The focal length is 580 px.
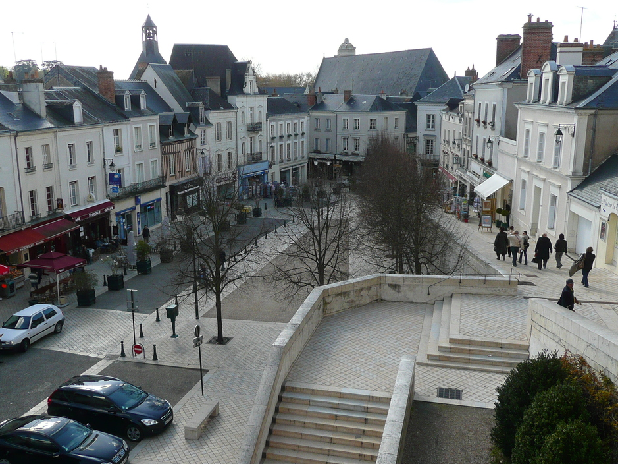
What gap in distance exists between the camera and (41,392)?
15.9 metres

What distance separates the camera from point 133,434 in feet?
44.4

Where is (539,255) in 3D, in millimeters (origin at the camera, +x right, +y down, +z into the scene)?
(7833, 796, 20023)

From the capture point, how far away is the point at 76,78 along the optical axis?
35.9 meters

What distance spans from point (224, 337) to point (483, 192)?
18.7 metres

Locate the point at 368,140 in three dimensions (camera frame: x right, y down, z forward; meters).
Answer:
(6.00, -9.23, 58.61)

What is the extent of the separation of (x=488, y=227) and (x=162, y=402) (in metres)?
20.6

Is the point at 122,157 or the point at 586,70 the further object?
the point at 122,157

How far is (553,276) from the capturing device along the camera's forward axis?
19069 mm

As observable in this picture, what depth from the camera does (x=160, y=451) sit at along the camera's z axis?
13.1 meters

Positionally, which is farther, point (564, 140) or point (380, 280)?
point (564, 140)

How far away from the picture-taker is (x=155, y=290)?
2568cm

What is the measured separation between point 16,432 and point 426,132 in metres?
51.3

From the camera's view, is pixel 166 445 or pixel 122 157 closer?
pixel 166 445

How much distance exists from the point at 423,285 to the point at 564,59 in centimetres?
1781

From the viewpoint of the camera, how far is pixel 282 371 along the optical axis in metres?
11.2

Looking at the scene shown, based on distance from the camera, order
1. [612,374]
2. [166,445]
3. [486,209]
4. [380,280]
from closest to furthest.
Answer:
1. [612,374]
2. [166,445]
3. [380,280]
4. [486,209]

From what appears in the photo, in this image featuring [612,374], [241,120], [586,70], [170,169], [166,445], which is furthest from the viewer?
[241,120]

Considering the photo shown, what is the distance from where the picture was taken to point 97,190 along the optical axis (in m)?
32.2

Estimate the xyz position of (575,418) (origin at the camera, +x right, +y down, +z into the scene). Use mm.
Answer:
(3670, 2563, 8116)

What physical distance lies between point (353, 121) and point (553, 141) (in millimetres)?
37288

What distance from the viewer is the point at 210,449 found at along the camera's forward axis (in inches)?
517

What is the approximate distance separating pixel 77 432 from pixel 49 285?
536 inches
